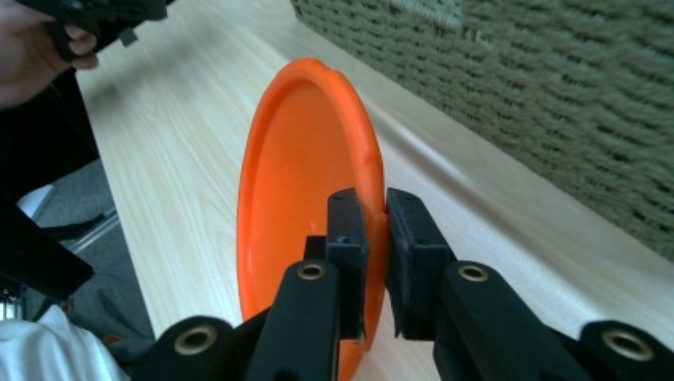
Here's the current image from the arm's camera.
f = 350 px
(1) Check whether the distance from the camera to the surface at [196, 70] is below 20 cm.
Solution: Nope.
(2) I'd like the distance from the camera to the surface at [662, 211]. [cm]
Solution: 15.0 cm.
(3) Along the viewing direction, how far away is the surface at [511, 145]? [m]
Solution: 0.207 m.
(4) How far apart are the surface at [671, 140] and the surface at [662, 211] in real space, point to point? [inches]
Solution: 1.6 in.
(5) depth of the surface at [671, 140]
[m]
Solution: 0.128 m.
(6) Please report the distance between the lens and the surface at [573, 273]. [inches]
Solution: 6.8 in.
